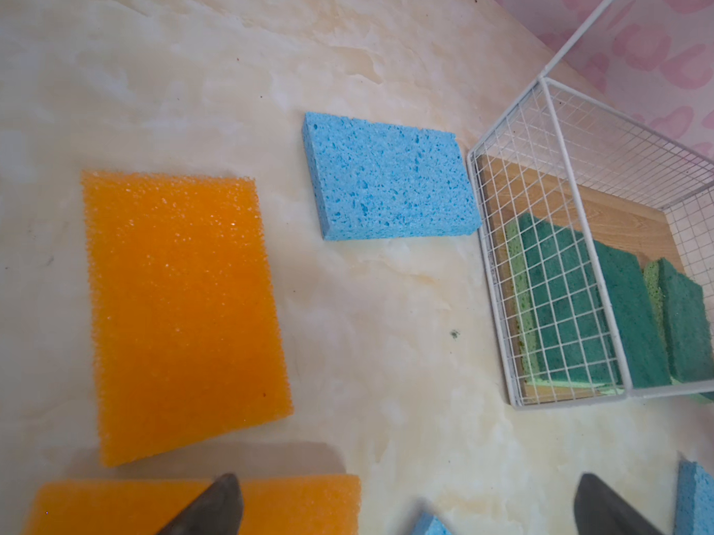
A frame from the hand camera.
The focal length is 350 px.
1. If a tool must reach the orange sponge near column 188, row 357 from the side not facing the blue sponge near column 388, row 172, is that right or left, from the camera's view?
left
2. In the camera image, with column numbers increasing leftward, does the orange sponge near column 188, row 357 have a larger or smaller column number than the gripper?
larger
